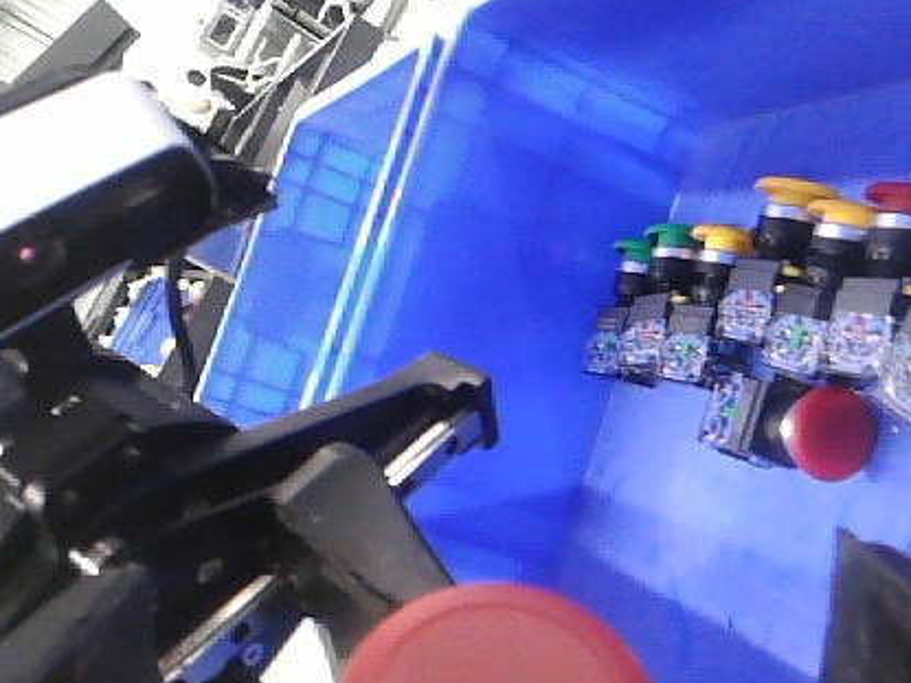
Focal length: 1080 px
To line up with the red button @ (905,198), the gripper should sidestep right.
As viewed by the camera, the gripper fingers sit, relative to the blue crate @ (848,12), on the left.
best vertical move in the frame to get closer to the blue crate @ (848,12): up
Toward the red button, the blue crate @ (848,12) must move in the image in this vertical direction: down.
